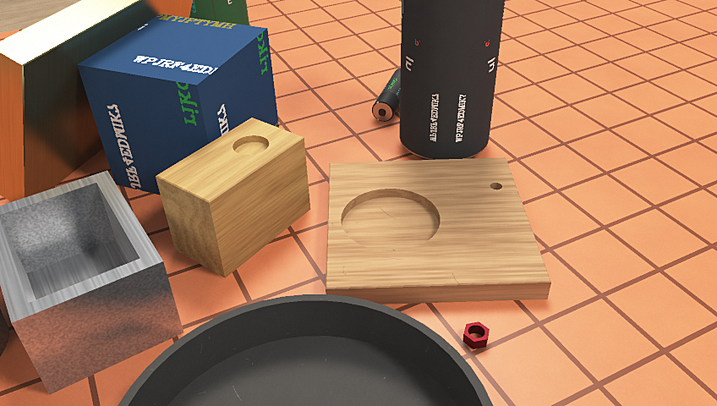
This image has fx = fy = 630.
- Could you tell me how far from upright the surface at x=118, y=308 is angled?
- 0 deg
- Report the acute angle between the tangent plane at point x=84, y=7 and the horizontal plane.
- 23 deg
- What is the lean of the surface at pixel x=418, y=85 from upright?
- 0 deg
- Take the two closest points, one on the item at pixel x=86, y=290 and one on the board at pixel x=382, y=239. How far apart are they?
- 62 millimeters
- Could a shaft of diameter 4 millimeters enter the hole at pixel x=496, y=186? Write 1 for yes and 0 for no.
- 1
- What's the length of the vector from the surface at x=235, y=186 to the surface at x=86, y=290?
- 76 millimeters
